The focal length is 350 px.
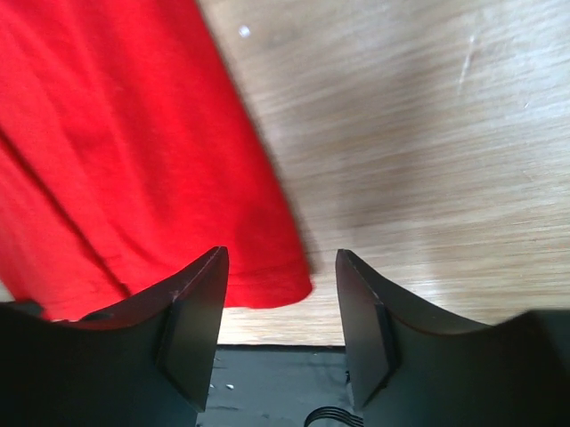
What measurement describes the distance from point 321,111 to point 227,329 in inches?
5.88

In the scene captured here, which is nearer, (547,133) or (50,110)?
(547,133)

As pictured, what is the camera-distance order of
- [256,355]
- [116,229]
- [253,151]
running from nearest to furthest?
[253,151] → [116,229] → [256,355]

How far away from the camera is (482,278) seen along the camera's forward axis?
0.475 ft

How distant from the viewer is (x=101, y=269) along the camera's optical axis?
8.58 inches

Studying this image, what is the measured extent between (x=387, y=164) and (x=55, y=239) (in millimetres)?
208

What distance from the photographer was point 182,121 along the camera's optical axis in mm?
148

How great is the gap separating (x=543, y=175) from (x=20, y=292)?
1.123 ft

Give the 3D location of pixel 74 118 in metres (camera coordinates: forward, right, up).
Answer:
(0.168, -0.103, 0.046)

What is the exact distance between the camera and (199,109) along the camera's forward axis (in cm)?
14.3

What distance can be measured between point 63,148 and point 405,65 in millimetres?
170

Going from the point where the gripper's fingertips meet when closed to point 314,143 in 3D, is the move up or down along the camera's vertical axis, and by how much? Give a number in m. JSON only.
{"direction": "up", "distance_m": 0.046}

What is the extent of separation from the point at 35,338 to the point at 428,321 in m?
0.067

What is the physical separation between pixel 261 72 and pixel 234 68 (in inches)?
0.44

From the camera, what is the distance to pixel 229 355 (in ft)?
0.746

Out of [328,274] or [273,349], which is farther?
[273,349]

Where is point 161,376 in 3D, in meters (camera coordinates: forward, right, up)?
(0.071, -0.026, -0.034)

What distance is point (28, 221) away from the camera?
0.222 metres

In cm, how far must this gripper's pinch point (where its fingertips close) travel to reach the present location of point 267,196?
2.6

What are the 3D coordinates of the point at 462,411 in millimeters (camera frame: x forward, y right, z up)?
(49, 25, -28)

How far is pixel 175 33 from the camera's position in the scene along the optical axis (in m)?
0.131

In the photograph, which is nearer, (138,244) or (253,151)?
(253,151)

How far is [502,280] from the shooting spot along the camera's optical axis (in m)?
0.142

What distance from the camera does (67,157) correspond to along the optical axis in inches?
7.24

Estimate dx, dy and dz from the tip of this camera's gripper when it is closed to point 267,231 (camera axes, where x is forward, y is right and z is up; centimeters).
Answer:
(1.4, -0.6, 0.9)

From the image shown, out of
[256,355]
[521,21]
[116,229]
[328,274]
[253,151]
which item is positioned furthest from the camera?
[256,355]

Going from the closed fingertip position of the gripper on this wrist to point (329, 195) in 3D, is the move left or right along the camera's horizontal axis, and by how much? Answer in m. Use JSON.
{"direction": "right", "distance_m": 0.021}
